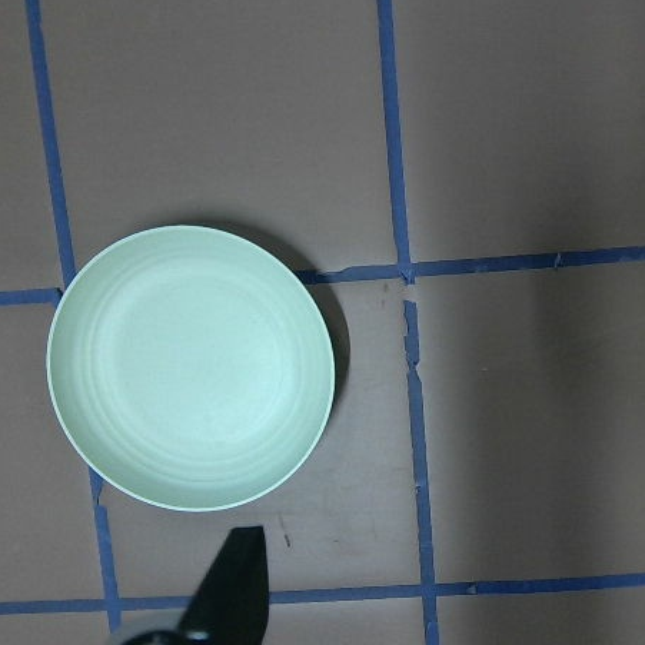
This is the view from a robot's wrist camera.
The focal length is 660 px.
The real width of the plate is roughly 20 centimeters.
